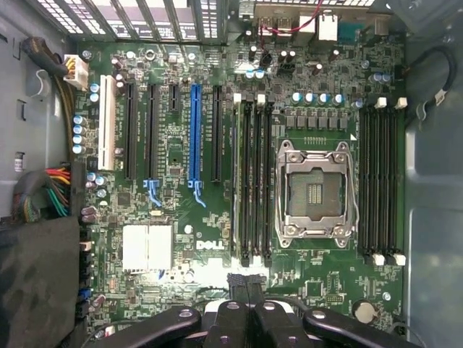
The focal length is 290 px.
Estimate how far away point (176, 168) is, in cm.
27.2
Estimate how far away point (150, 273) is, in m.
0.270
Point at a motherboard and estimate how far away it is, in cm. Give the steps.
Location: (244, 157)
Edges: (87, 176), (402, 178)
Size in the image = √((402 − 87)² + (178 − 176)²) = 315 px
Actual size ≈ 30.3 cm
Depth = focal length × actual size / size in the image = 290 × 30.3 / 315 = 27.9 cm
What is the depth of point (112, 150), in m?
0.267
